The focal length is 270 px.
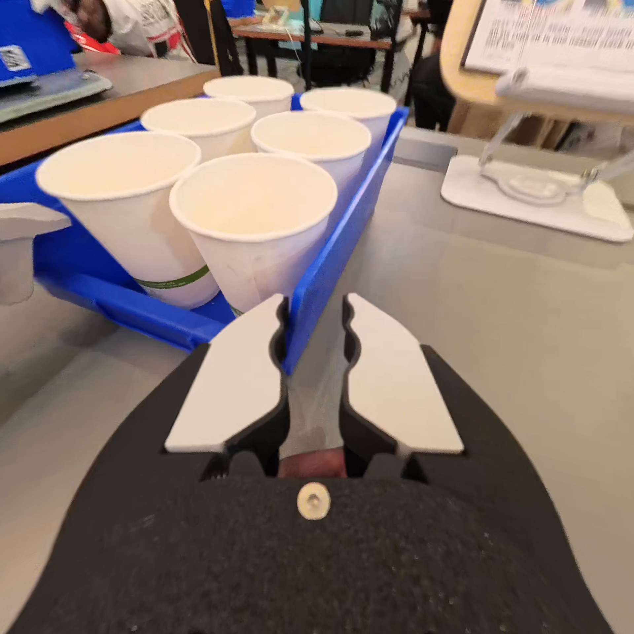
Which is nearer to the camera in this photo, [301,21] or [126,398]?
[126,398]

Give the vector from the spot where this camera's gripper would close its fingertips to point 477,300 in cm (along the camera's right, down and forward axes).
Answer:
(15.3, -0.6, 10.9)

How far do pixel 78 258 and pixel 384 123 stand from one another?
0.283m

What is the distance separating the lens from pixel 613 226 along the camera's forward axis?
0.326 m

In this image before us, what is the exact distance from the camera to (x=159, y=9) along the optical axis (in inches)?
29.39

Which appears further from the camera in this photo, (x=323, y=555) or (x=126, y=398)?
(x=126, y=398)

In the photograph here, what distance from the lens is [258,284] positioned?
150 millimetres

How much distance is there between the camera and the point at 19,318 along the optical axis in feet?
0.738

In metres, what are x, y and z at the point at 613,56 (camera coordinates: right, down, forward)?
(0.247, -0.217, 0.222)

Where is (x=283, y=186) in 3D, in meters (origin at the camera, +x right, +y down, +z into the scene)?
(-0.021, -0.084, 0.171)

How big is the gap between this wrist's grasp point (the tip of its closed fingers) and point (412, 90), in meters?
1.994

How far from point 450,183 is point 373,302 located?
0.267 meters

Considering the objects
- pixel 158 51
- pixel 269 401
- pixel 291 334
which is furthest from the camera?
pixel 158 51

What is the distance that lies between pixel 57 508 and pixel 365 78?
287.5 cm

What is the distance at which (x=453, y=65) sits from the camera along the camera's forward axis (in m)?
0.259

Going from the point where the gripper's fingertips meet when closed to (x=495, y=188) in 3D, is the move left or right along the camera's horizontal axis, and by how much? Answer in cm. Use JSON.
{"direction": "right", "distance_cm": 25.6}

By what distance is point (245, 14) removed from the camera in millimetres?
2112

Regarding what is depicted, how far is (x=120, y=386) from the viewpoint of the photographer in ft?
0.626

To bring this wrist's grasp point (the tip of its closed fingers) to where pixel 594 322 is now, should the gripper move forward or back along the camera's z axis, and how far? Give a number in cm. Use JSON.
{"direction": "forward", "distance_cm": 9.5}

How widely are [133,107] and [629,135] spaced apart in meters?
4.212

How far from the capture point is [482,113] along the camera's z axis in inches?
52.09

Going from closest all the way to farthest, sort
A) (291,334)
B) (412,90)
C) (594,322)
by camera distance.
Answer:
(291,334)
(594,322)
(412,90)

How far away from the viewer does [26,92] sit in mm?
407

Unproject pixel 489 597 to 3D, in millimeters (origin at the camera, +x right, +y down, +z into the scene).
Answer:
(25, 41, 39)

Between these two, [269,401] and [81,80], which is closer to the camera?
[269,401]

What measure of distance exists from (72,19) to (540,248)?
37.41 inches

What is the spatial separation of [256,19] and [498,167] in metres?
2.748
